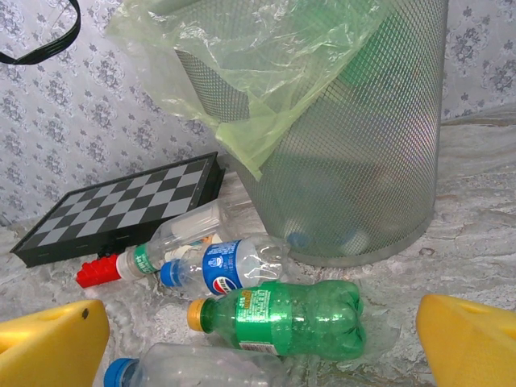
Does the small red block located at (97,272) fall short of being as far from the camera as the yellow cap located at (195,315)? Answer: no
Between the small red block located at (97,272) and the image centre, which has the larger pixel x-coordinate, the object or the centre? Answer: the centre
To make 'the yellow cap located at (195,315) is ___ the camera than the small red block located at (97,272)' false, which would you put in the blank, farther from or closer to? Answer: farther from
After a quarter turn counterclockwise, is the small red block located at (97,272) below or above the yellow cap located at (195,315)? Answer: below
